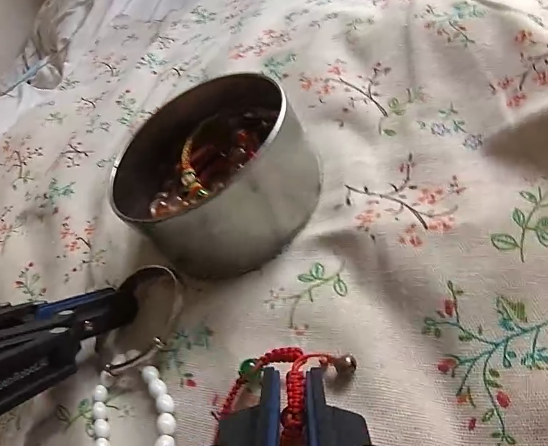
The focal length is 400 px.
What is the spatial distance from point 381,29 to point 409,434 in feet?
0.79

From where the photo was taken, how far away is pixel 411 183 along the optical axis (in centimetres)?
16.9

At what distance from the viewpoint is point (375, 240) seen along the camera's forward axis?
0.504 ft

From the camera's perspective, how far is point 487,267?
0.12 m

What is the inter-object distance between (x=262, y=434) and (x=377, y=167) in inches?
5.41

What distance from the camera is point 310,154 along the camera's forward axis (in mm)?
187

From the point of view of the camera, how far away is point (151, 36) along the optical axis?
20.57 inches

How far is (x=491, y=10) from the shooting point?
0.617 feet

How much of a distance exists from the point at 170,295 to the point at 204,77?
197mm

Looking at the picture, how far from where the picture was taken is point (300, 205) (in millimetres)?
179

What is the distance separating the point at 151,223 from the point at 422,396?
0.403 ft

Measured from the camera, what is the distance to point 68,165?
1.024 feet

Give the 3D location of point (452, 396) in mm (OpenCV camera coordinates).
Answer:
(58, 55, 110)

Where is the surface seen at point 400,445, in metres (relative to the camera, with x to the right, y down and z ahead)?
(0.038, 0.066, 0.101)

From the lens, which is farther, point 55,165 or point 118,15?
point 118,15

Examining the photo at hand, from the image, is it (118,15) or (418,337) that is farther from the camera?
(118,15)

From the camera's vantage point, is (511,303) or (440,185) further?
(440,185)
